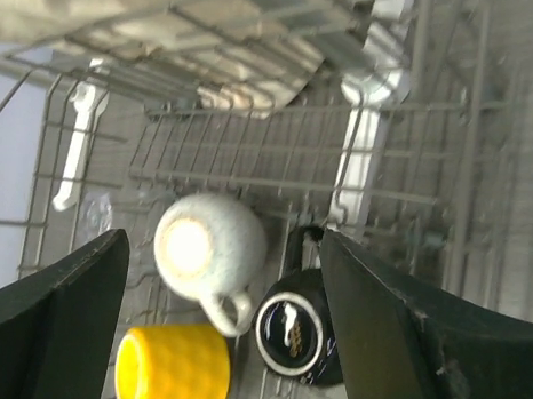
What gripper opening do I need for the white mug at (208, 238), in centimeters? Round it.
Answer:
9
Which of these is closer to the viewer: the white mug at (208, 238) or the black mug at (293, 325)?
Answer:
black mug
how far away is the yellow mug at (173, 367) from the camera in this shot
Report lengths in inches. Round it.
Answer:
16
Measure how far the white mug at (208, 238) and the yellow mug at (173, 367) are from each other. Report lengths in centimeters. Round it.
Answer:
13
